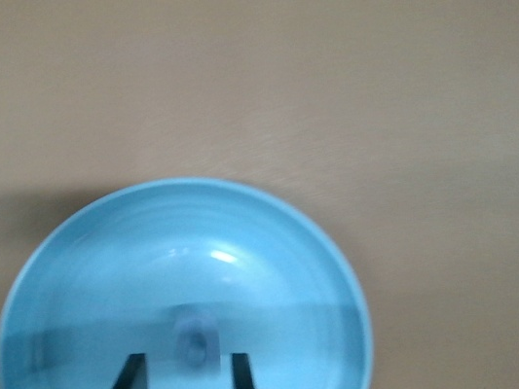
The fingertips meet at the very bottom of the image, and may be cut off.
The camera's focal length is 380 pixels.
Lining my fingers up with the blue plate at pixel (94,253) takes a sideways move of 5.3 centimeters to the left.
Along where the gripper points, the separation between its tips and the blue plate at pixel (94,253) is 4.6 centimeters.
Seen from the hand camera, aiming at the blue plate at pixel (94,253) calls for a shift up.
